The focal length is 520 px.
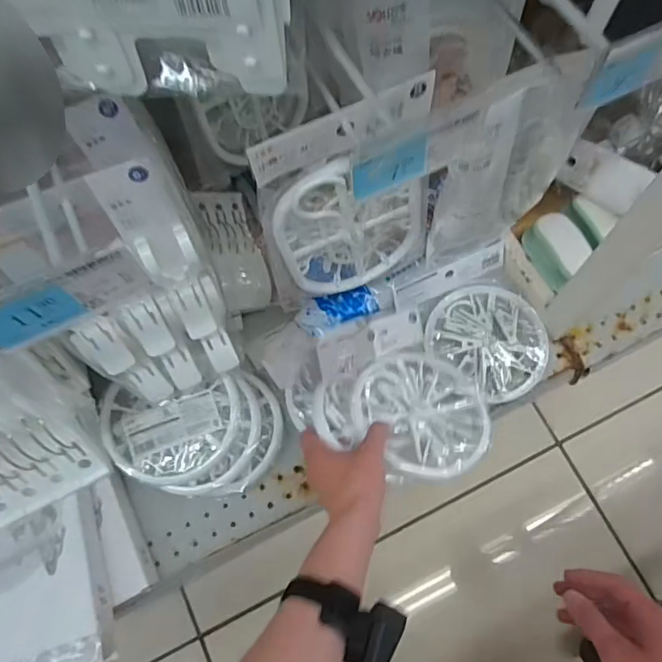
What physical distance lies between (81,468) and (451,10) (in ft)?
1.672

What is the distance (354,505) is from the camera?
0.479 meters

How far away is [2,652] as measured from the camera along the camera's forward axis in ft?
1.801

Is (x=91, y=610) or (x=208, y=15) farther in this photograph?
(x=91, y=610)

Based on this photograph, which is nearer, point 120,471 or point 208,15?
point 208,15

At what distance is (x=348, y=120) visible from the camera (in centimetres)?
37.4

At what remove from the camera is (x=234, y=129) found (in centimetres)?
61.1

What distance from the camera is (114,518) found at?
0.637 m

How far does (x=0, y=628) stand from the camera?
0.557 metres

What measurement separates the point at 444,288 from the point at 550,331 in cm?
15.3

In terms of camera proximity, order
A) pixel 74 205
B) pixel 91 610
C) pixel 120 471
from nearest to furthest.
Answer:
pixel 74 205
pixel 91 610
pixel 120 471

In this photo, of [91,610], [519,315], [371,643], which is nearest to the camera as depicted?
[371,643]

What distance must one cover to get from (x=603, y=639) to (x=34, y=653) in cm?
55.0

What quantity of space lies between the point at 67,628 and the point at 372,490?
36.6 cm

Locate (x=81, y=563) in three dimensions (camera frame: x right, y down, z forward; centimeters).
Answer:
(-27.4, 25.7, 58.1)

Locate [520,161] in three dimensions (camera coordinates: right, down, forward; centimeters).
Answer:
(17.0, -15.1, 46.6)

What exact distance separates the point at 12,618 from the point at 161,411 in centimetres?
25.9

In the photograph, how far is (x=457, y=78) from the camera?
20.91 inches

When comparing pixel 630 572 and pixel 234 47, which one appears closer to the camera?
pixel 234 47

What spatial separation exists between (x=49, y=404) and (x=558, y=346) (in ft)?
1.964

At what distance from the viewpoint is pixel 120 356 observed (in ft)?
1.478

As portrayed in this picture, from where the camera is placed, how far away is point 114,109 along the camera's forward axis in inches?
15.44

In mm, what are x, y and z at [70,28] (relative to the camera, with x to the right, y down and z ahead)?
(-139, -162, 294)
